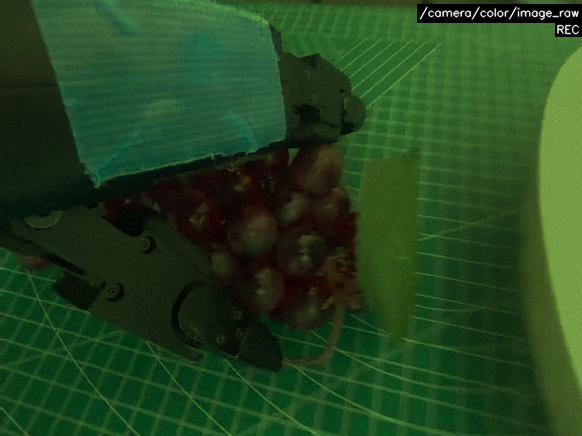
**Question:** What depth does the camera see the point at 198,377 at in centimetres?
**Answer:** Approximately 13.4 cm.

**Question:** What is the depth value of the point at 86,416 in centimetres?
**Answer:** Somewhere near 12.9 cm.

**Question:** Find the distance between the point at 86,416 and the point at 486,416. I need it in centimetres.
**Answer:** It comes to 14.2 cm.

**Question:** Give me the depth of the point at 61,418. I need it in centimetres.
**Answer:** Around 12.9 cm.

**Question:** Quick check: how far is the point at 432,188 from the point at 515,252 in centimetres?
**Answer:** They're about 4.6 cm apart.

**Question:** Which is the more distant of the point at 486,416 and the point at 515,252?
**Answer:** the point at 515,252

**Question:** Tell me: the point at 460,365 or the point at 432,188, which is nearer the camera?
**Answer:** The nearer one is the point at 460,365.

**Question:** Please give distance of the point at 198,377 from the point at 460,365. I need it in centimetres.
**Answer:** Looks like 9.8 cm.

